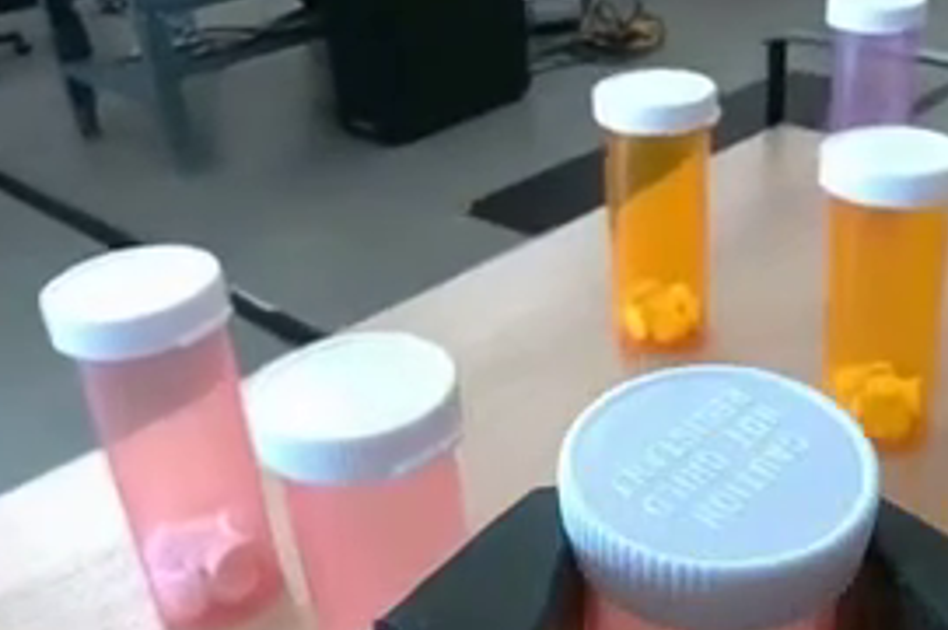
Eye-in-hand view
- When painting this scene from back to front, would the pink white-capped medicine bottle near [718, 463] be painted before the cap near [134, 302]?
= no
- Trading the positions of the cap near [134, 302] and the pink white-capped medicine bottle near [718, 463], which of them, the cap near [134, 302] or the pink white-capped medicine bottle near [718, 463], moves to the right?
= the cap
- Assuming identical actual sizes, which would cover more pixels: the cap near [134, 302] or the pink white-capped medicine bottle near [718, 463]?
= the pink white-capped medicine bottle
